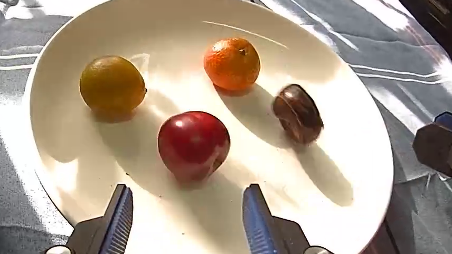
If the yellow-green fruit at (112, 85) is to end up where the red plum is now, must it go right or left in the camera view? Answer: right
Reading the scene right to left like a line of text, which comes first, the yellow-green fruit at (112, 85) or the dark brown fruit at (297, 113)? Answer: the dark brown fruit
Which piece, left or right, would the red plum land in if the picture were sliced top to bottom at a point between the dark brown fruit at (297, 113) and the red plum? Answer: left
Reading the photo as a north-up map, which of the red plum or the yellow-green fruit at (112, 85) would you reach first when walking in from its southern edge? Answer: the red plum
